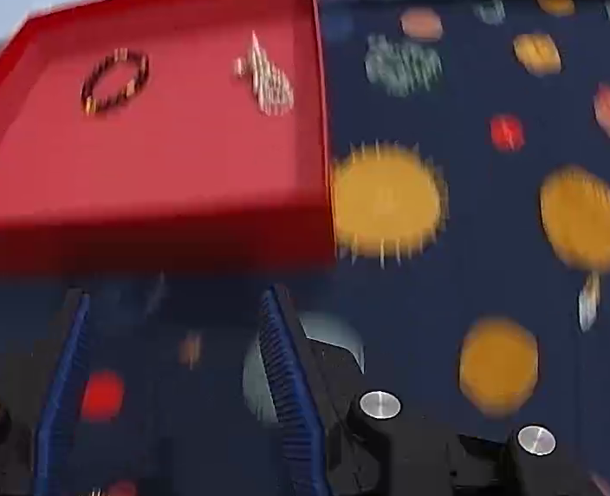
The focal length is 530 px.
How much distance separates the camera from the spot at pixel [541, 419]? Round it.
19 centimeters
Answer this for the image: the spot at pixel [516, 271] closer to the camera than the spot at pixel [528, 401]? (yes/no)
no
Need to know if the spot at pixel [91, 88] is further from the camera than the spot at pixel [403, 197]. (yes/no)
yes
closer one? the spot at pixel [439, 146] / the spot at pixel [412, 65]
the spot at pixel [439, 146]
